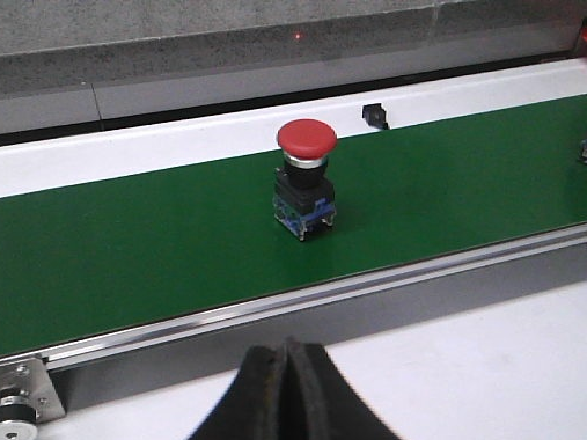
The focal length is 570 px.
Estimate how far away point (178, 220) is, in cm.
40.8
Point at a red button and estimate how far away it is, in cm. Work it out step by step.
Pixel: (308, 139)
Edges: (277, 139), (336, 139)
Size in the image = 336 - 277 = 59 px
Real size ≈ 3.6 cm
Depth = focal length × real size / size in the image = 570 × 3.6 / 59 = 34.8 cm
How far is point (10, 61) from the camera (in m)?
0.528
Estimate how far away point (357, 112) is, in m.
0.637
